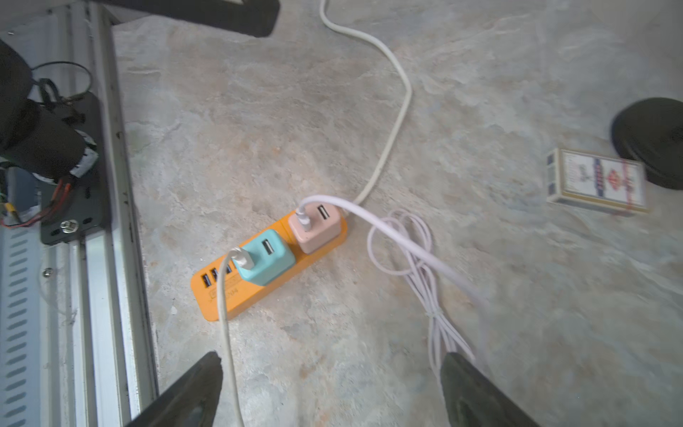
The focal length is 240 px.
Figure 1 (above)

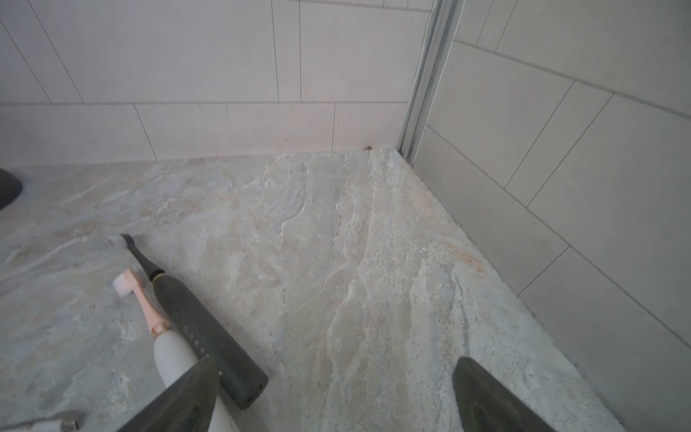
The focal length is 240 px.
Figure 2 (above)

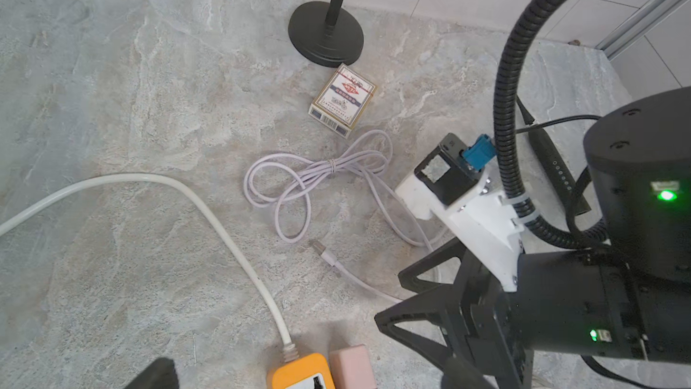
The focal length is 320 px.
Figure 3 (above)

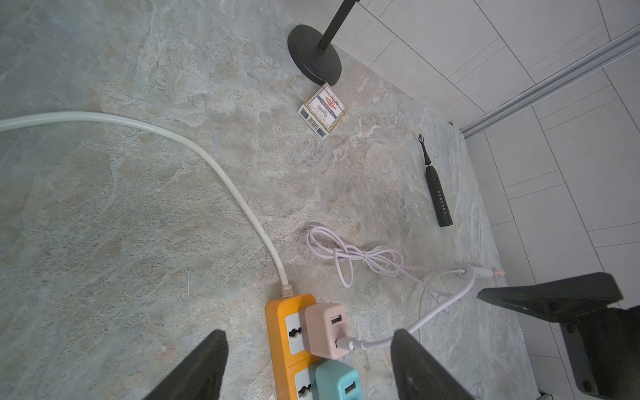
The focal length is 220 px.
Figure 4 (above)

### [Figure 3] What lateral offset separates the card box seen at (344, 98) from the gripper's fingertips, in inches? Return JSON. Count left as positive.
{"left_in": -1.6}

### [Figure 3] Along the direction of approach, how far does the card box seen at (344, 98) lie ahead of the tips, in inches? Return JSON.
{"value_in": 13.6}

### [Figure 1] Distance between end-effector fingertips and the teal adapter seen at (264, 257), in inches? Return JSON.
{"value_in": 4.8}

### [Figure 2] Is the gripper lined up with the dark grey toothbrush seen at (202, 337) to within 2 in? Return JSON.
{"value": false}

